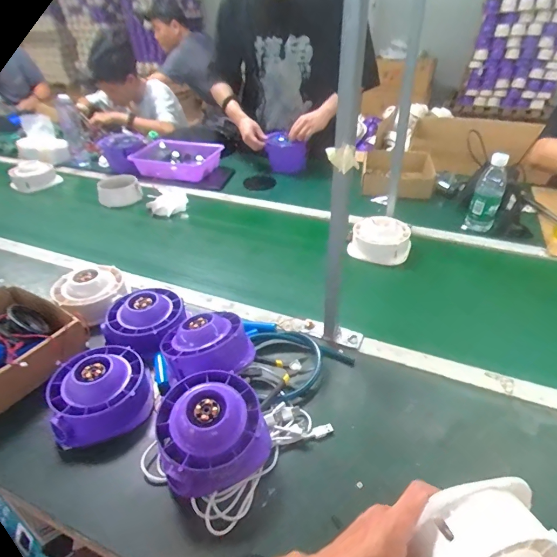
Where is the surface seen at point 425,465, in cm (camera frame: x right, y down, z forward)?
(18.8, 24.0, 49.7)

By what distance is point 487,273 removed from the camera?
866 millimetres

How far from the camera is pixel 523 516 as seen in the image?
322 mm

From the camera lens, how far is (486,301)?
866 mm

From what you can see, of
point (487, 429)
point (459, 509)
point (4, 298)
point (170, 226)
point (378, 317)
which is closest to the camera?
point (459, 509)

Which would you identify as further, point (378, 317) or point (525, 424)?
point (378, 317)

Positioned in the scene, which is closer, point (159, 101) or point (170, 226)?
point (170, 226)

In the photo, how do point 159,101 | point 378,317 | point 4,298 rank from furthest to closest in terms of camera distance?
point 159,101 > point 378,317 > point 4,298

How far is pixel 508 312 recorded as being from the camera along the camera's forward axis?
0.852 m

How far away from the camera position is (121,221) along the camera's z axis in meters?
1.250

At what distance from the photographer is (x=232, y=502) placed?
1.516 ft

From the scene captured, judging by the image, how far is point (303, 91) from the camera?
4.449 ft

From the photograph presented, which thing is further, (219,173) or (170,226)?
(219,173)

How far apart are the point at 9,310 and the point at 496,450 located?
0.780 metres

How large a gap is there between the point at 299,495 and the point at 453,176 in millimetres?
1053

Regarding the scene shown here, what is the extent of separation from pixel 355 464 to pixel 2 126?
1668 millimetres

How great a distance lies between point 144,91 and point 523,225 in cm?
175.5

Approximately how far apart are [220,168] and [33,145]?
714 millimetres

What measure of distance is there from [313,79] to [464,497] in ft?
4.428

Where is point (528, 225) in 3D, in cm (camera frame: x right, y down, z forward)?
(61.9, -13.2, 96.3)

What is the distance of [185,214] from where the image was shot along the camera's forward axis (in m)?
1.183

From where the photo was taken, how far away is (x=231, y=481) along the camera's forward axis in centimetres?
47.8

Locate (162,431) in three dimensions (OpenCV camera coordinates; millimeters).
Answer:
(-145, 192, 487)
